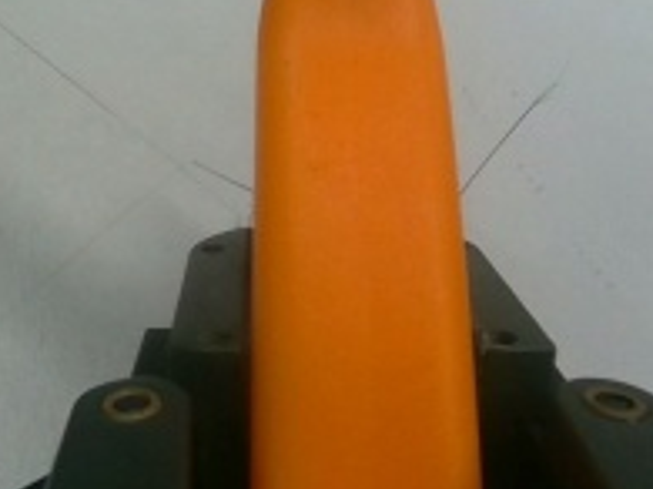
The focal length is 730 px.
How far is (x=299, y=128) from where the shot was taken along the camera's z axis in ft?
0.278

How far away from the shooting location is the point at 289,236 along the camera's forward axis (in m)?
0.080

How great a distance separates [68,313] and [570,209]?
14.9 cm

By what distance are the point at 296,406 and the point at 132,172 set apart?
14.5 cm

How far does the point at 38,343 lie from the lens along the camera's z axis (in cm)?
17.4

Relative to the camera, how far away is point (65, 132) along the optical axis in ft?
0.675

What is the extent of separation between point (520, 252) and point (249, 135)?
86 millimetres

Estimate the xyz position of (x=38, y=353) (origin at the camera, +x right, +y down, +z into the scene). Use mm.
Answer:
(-71, 27, 173)

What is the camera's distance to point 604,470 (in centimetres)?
6.4

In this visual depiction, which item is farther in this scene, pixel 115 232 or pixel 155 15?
pixel 155 15

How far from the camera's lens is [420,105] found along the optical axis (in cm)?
8.6

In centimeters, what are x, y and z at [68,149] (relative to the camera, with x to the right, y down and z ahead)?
(-7.4, -2.7, 20.3)

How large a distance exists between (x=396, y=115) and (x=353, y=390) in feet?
0.106

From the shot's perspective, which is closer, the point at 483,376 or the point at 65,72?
the point at 483,376

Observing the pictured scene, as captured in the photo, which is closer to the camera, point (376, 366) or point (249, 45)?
point (376, 366)

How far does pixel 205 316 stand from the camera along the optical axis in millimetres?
84

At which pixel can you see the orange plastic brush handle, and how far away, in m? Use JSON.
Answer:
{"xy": [359, 182], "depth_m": 0.082}

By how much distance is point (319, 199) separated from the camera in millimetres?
82
